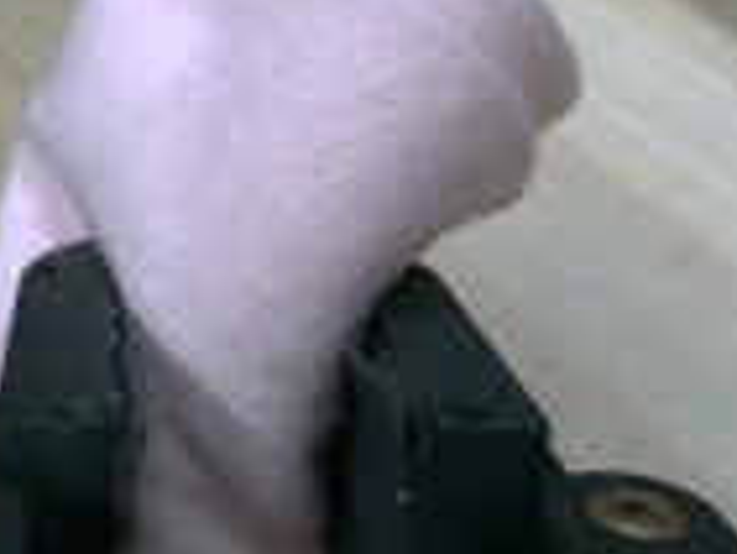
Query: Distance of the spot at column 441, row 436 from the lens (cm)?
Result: It's 7.4 cm away.
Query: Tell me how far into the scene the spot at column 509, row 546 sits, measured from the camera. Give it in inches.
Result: About 3.0 in.
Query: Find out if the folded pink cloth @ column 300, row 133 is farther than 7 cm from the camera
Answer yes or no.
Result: yes
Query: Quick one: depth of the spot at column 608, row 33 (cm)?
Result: Around 18.6 cm.
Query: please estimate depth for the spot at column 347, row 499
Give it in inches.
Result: Looks like 3.5 in.
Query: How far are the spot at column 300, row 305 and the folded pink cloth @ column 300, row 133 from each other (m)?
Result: I'd say 0.013 m.
